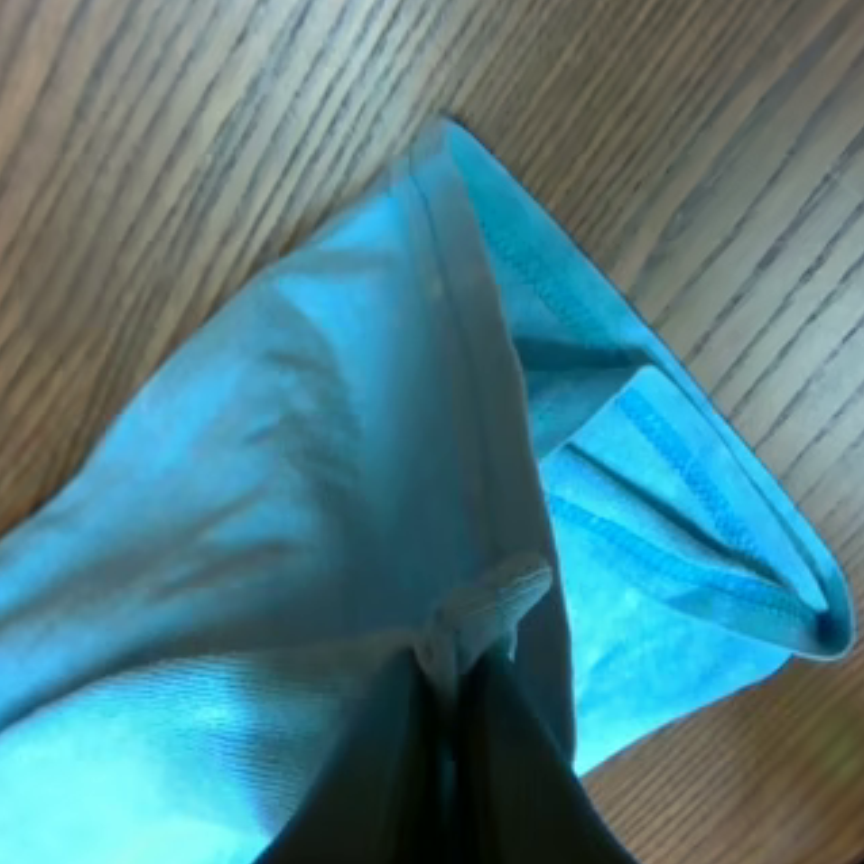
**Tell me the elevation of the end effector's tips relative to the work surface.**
135 millimeters.

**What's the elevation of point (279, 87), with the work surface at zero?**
0 millimeters.

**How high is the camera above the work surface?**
206 millimeters.

